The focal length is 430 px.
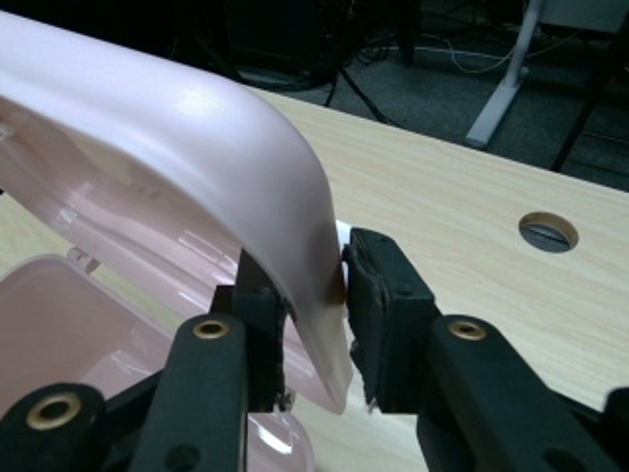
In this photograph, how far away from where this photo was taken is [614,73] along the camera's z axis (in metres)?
1.03

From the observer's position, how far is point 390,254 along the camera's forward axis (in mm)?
94

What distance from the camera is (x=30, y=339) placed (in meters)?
0.27

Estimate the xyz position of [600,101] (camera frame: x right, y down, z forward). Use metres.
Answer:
(0.993, -0.471, 1.573)

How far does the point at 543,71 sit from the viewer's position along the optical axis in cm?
170.9

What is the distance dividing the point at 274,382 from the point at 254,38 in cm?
173.8

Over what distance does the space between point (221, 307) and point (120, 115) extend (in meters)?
0.04

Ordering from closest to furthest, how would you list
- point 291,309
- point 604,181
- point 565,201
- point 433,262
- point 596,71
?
point 291,309 → point 433,262 → point 565,201 → point 604,181 → point 596,71

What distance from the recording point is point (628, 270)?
385mm

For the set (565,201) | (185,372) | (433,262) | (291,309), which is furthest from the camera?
(565,201)

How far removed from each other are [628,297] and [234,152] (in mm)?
400

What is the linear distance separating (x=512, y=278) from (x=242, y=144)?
1.178 feet

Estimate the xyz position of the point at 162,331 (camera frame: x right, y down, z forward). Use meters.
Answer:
(-0.084, 0.053, 0.229)

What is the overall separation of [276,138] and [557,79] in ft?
6.27

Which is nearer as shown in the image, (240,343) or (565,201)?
(240,343)

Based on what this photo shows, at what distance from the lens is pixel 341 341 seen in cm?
12.2

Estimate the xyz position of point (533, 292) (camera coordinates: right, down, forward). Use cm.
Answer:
(18.2, 4.7, 37.3)

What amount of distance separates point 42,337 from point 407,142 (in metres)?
0.41

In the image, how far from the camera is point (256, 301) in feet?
0.26

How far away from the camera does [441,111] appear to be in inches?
62.48

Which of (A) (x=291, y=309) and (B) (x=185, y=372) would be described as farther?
(A) (x=291, y=309)

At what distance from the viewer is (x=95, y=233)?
0.24 metres

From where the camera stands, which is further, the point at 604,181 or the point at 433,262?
the point at 604,181
